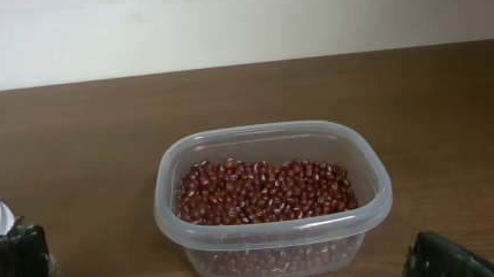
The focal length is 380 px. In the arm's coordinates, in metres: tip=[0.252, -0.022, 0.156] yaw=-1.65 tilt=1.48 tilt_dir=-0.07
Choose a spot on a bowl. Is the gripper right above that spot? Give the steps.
Bowl: at (252, 253)
Where the gripper would land: below the image
Gap right in the image ≈ 0.001 m
Gap up in the image ≈ 0.099 m
Image right, in the arm's axes = (cos(yaw), sin(yaw)) = (cos(-1.65), sin(-1.65)) = (-0.079, -0.997)
Image up, in the arm's axes = (-sin(yaw), cos(yaw)) = (0.997, -0.079)
Move = gap right × image right + gap up × image up = 0.001 × (-0.079, -0.997) + 0.099 × (0.997, -0.079) = (0.099, -0.009) m
Target = tip + move = (0.252, -0.022) + (0.099, -0.009) = (0.351, -0.031) m
Distance to move = √(0.099² + (-0.009)²) = 0.099 m
Lined up (within 0.02 m)? 0.099 ≥ 0.02, so no
